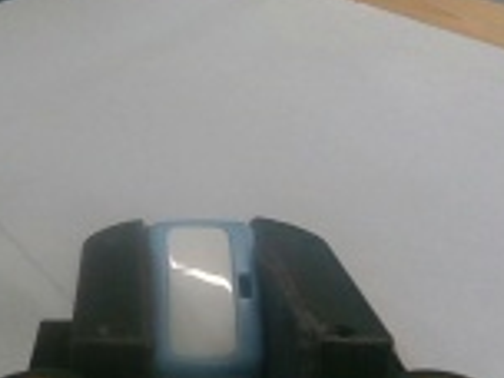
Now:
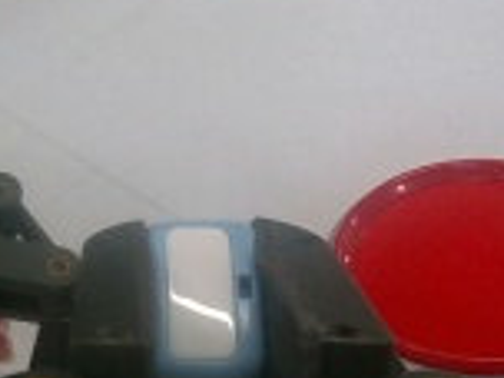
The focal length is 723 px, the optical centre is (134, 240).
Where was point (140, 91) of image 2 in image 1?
[52, 157]
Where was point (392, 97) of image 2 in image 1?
[257, 210]
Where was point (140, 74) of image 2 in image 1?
[56, 142]
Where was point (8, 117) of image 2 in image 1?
out of view
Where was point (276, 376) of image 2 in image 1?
on the gripper
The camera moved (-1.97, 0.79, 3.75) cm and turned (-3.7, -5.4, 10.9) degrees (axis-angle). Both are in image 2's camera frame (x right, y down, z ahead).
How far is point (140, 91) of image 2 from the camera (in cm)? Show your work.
Same point in image 1: (52, 157)
Lens distortion: small
Corrected for the turn = (52, 157) rotated by (3.7, 5.4, -10.9) degrees = (101, 121)
Parallax in x = 101 - 140 = -39 px
Pixels from centre = 101 - 134 = -33 px
Depth = (focal length × move right - pixels from centre × move ahead) / parallax = (723 × (-1.97) - (-33) × 3.75) / (-39) = (-1424.31 - (-123.75)) / (-39) = -1300.56 / (-39) = 33.3 cm
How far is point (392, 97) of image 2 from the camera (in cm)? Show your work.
Same point in image 1: (257, 210)
Lens distortion: small
Corrected for the turn = (257, 210) rotated by (3.7, 5.4, -10.9) degrees = (316, 132)
Parallax in x = 316 - 392 = -76 px
Pixels from centre = 316 - 134 = 182 px
Depth = (focal length × move right - pixels from centre × move ahead) / parallax = (723 × (-1.97) - 182 × 3.75) / (-76) = (-1424.31 - 682.5) / (-76) = -2106.81 / (-76) = 27.7 cm
